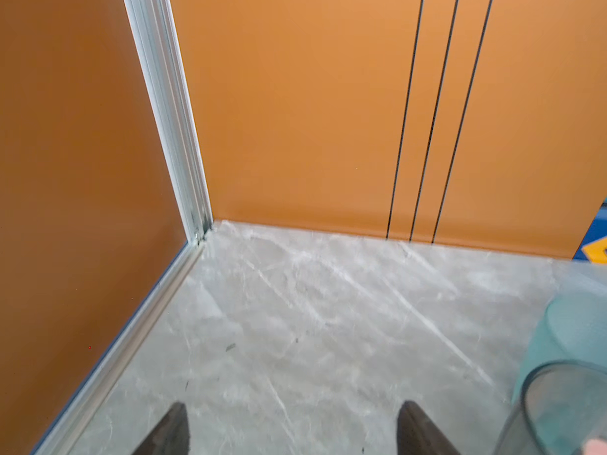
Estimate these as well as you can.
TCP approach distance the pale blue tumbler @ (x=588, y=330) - 5.3 inches
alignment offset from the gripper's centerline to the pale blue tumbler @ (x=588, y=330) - 8.9 inches to the right, then 3.6 inches down
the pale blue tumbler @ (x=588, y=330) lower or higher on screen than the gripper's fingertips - higher
